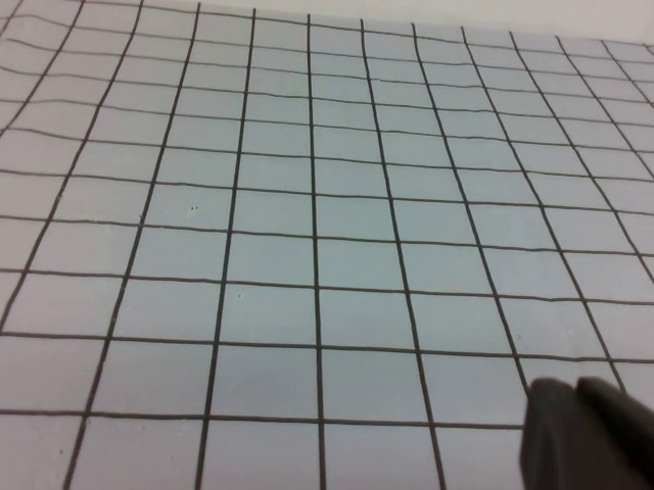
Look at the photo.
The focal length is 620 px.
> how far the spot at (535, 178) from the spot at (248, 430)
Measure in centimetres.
30.5cm
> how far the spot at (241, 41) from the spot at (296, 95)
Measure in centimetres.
9.7cm
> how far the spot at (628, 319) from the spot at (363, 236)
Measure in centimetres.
16.7cm
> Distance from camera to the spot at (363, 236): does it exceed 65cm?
no
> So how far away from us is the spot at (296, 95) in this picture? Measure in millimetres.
510mm
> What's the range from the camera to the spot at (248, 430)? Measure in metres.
0.284m
